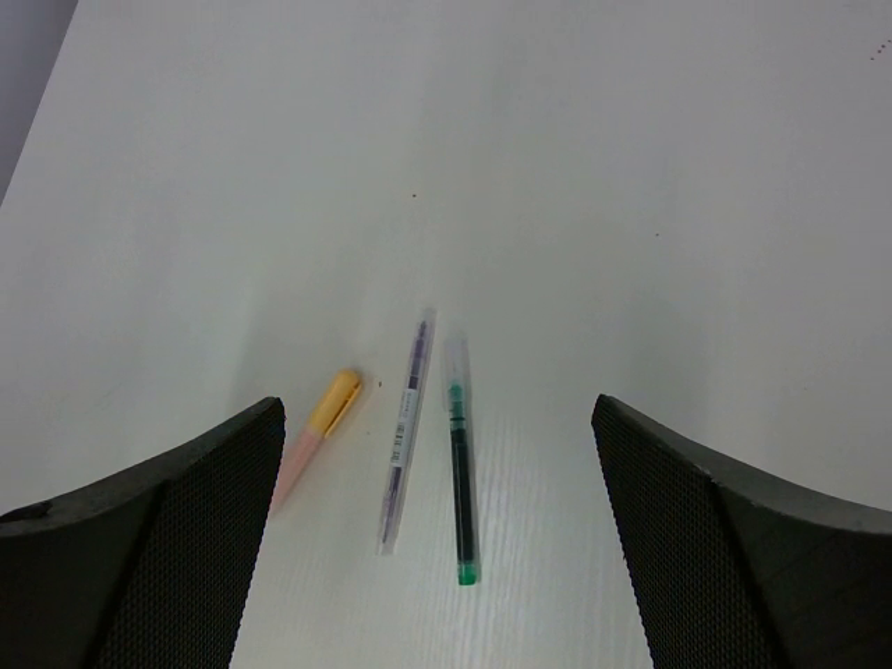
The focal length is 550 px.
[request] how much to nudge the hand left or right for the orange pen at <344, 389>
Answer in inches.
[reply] The arm's lateral step to align the jaws with the orange pen at <344, 389> is 2.4 inches left.
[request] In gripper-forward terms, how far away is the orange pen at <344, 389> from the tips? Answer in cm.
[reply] In the gripper's forward direction, the gap from the tips to the orange pen at <344, 389> measures 12.2 centimeters.
